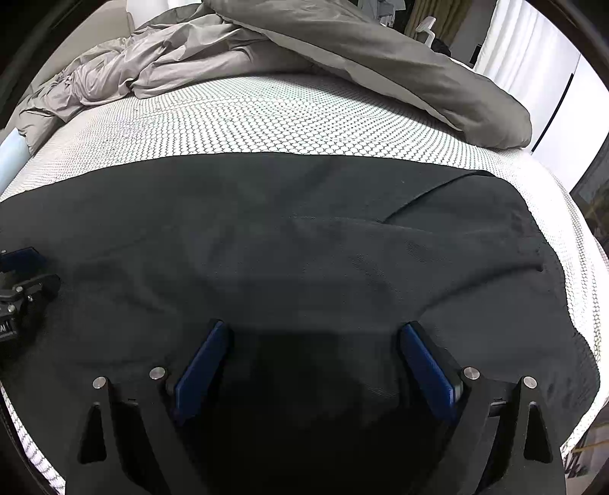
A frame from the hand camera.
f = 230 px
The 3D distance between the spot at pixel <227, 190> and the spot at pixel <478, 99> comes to 50 centimetres.
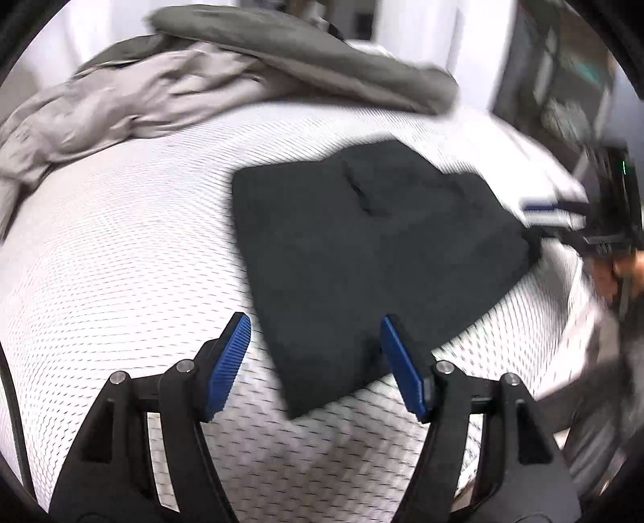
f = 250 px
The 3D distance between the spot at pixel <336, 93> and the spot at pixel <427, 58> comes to 179 centimetres.
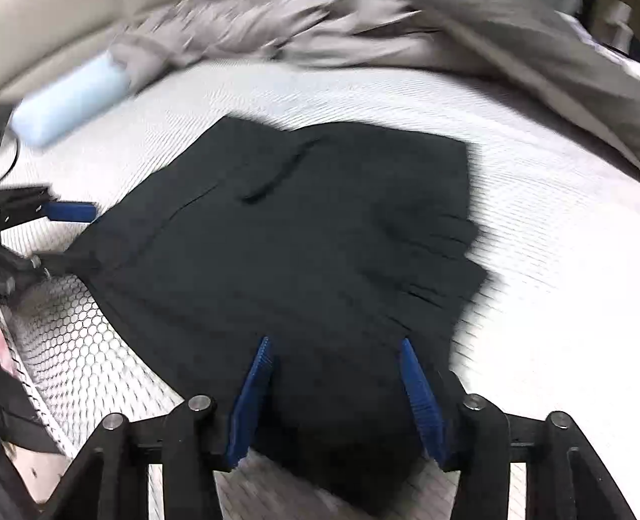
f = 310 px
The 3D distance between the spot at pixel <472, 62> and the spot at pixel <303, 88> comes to 35 centimetres.
